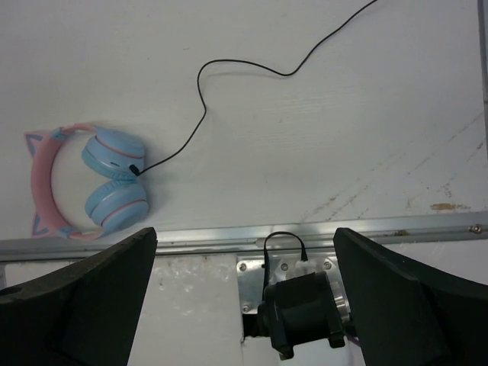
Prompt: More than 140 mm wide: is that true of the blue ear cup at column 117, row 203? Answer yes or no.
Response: No.

